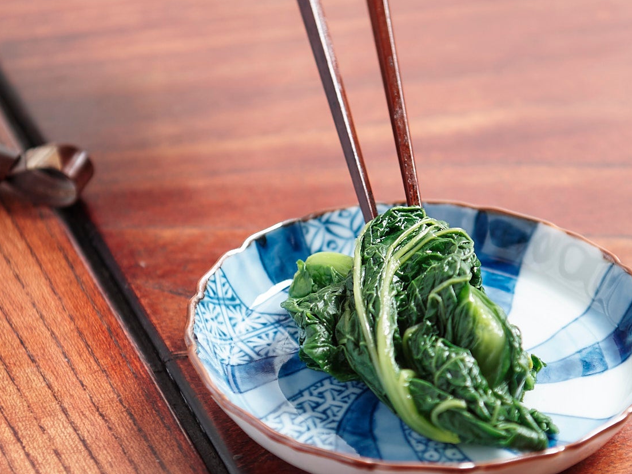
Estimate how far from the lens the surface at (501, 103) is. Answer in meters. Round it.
0.53 m
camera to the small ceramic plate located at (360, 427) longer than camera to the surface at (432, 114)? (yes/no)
no
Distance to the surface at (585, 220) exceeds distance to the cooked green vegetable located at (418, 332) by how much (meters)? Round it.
0.09 m
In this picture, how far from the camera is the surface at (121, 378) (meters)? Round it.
0.42 m
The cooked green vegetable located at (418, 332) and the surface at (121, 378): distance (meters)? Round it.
0.08 m
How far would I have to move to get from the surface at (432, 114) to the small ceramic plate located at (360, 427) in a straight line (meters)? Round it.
0.16 m
